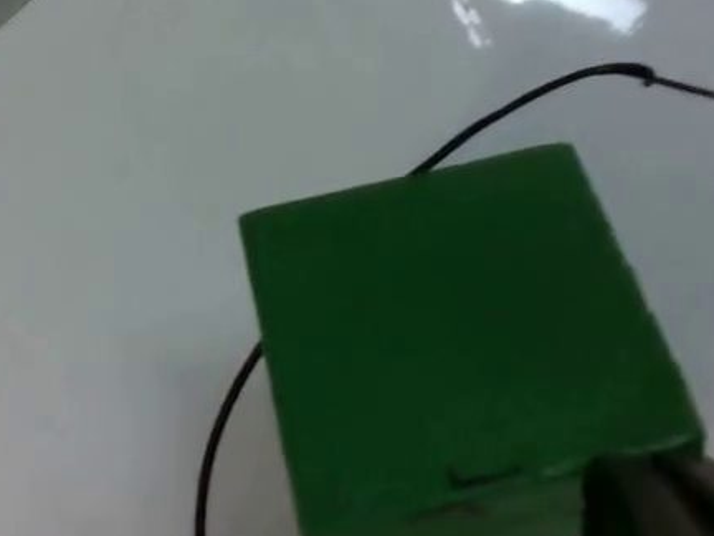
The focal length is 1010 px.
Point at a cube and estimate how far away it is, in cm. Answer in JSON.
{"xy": [461, 348], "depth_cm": 13.3}
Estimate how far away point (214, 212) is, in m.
0.220
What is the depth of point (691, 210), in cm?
20.2
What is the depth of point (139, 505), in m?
0.184
